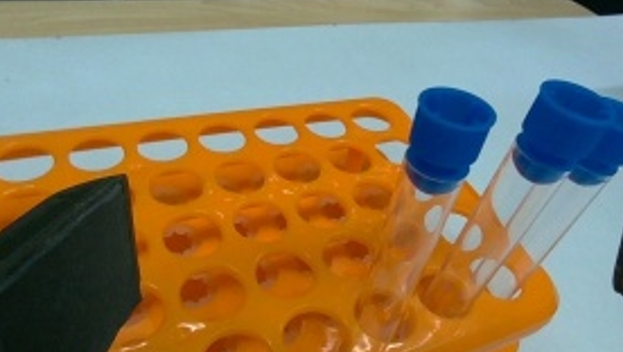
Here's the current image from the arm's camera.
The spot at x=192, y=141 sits 187 mm from the camera.
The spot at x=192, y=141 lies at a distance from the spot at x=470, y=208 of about 109 mm.
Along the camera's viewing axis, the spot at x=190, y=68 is 312 mm out.
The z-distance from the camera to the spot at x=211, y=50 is 331 mm.
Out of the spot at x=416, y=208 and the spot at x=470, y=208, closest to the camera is the spot at x=416, y=208.
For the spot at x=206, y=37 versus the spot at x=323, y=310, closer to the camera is the spot at x=323, y=310.
